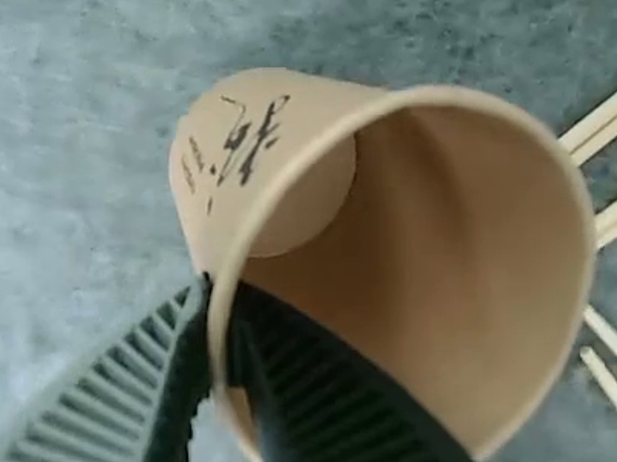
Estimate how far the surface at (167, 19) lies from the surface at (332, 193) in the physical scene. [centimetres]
Around 7.2 cm, point to point.
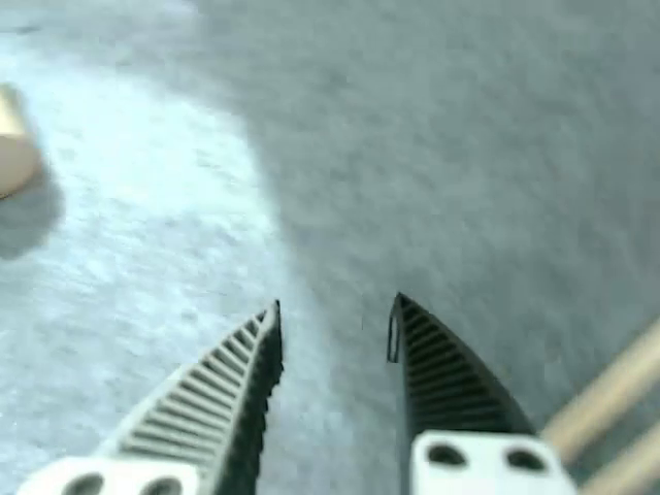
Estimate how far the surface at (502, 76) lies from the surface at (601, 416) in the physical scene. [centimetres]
Around 16.7 cm, point to point.
